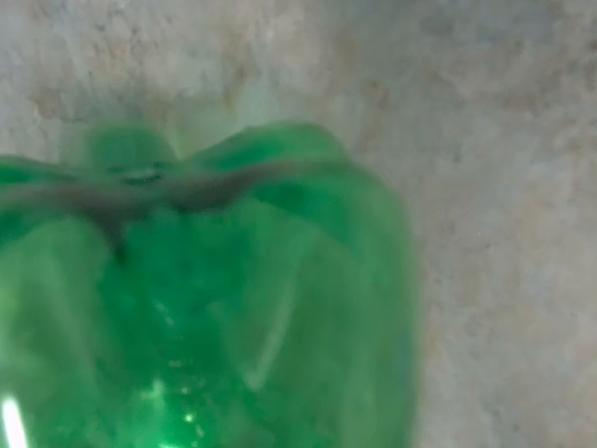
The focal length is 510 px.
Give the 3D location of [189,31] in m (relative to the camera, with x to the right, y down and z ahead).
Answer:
(-0.019, -0.031, 0.088)

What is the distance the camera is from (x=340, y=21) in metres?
0.096

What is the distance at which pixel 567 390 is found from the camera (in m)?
0.130

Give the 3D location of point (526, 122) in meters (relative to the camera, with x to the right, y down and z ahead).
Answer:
(0.040, -0.018, 0.111)

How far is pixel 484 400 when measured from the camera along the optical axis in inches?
4.89

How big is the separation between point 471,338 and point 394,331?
17 millimetres

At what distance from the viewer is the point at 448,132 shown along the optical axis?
4.21 inches

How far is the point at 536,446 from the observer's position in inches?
5.17

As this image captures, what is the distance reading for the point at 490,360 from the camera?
122 millimetres

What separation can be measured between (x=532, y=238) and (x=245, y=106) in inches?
2.50

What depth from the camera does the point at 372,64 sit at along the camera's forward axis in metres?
0.099

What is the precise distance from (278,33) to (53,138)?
43 millimetres

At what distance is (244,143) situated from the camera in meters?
0.096

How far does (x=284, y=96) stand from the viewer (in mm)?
96

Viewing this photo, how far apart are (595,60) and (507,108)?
1.7cm

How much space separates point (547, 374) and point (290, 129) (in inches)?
3.02

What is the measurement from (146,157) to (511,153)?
0.069 m

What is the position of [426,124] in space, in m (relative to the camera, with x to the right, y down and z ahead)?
(0.022, -0.017, 0.105)
